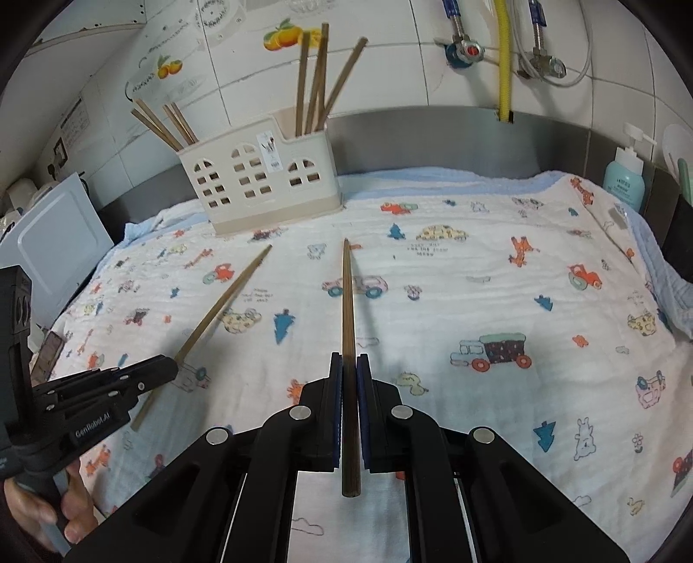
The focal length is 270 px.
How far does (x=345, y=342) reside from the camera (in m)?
0.14

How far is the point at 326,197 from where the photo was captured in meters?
0.32

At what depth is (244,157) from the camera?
0.880ft

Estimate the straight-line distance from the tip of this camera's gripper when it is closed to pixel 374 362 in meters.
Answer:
0.04

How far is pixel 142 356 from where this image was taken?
0.691 feet

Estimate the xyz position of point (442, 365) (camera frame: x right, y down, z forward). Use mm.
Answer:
(62, 45, 158)

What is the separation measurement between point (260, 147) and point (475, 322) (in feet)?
0.92

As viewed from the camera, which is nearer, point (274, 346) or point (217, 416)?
point (217, 416)

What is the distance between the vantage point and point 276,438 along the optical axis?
6.6cm

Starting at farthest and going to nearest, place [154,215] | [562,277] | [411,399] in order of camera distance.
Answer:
[154,215], [562,277], [411,399]

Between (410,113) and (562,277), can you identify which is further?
(410,113)

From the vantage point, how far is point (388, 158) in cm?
37.1

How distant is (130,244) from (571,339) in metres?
0.76

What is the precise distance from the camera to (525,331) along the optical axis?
0.520 feet

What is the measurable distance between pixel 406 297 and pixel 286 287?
0.351ft

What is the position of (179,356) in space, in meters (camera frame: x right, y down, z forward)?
(-0.147, 0.055, 0.199)

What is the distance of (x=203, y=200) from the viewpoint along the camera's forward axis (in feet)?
1.03

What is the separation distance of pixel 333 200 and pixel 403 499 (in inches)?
12.47

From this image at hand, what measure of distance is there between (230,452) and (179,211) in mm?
523

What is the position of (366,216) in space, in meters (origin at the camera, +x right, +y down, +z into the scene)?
(0.024, -0.093, 0.308)

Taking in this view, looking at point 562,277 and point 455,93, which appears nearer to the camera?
point 562,277

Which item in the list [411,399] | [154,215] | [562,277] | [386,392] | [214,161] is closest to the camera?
[386,392]

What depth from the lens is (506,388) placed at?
135 mm

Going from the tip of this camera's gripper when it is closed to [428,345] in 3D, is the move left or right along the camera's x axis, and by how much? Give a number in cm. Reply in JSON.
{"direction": "right", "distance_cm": 5.4}

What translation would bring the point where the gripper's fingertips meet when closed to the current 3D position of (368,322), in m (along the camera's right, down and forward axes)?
(0.016, -0.016, 0.066)

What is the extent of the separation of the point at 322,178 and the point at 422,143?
0.575ft

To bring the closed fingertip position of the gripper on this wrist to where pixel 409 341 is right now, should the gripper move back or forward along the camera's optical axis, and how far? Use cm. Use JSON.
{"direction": "forward", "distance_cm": 4.7}
